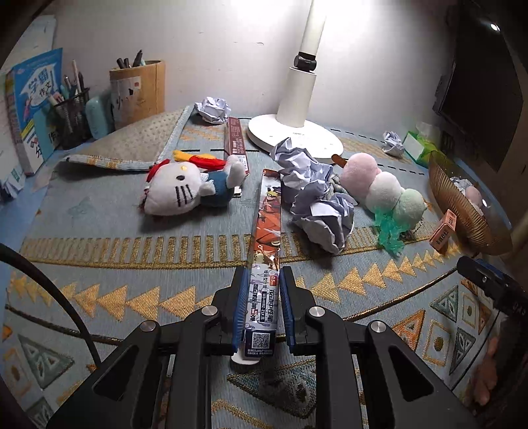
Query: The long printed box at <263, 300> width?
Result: 2 centimetres.
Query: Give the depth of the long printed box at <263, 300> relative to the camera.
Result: 11 centimetres.
